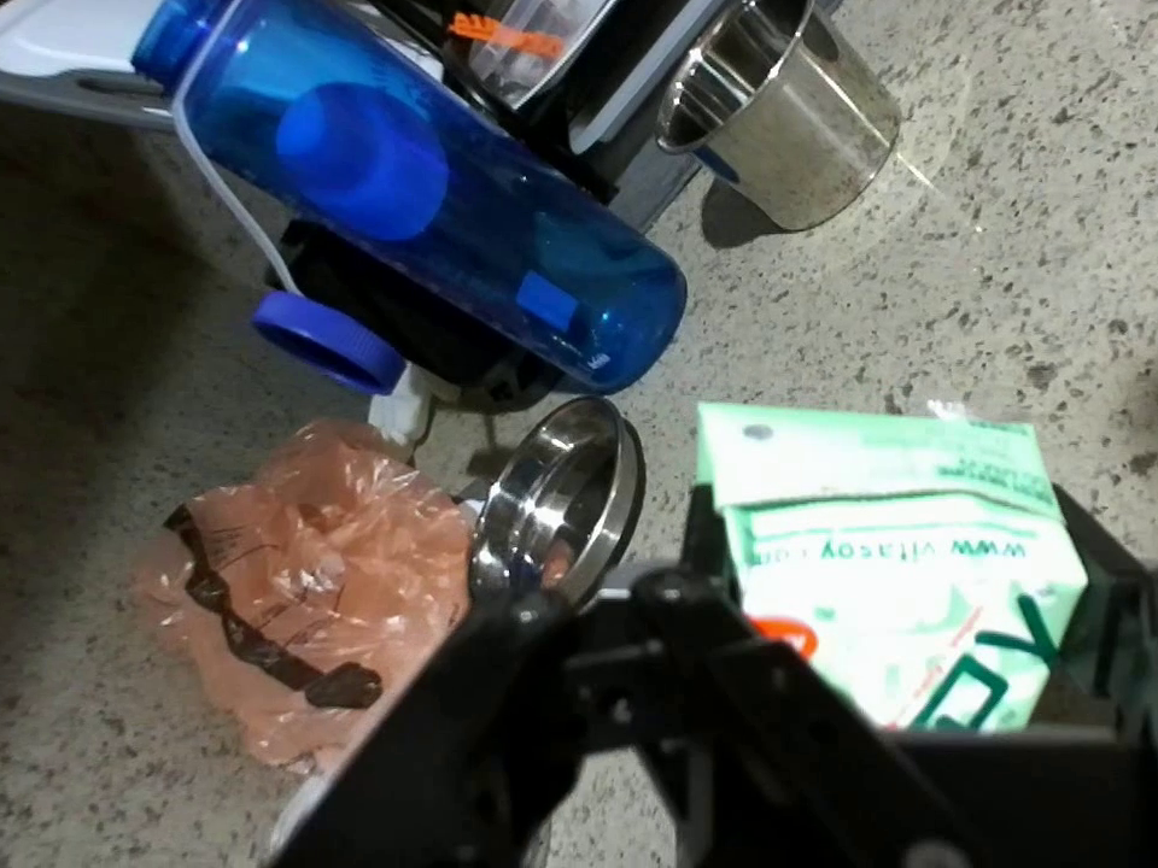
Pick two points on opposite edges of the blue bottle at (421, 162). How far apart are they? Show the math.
True span: about 8.4 cm
Endpoints: (367, 251), (459, 100)
Apparent span = sqrt((459 - 367)^2 + (251 - 100)^2) = 177 px
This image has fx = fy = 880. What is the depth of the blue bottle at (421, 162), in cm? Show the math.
Depth = focal length * true span / apparent span = 880 * 8.4 / 177 = 41.8 cm
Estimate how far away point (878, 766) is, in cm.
8.1
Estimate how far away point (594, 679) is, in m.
0.11
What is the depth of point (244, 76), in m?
0.37
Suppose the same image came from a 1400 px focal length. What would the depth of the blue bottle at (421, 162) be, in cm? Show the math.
Depth = focal length * true span / apparent span = 1400 * 8.4 / 177 = 66.4 cm
